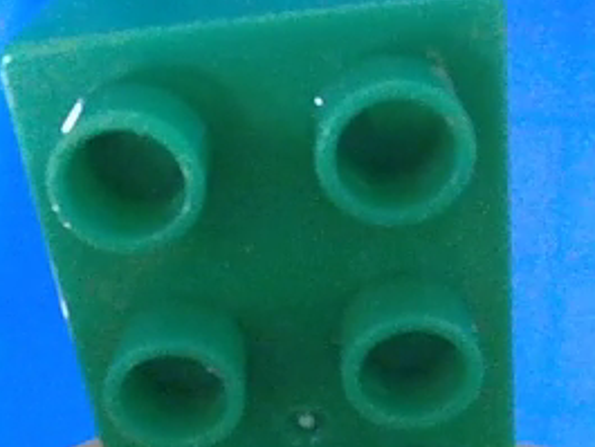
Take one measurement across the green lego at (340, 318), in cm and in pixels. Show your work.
Physical size ≈ 3.1 cm
Edge pixels: (73, 331), (508, 311)
Size in pixels = √((508 − 73)² + (331 − 311)²) = 435 px
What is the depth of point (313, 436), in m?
0.07
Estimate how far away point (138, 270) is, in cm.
6.1
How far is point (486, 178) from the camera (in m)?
0.06
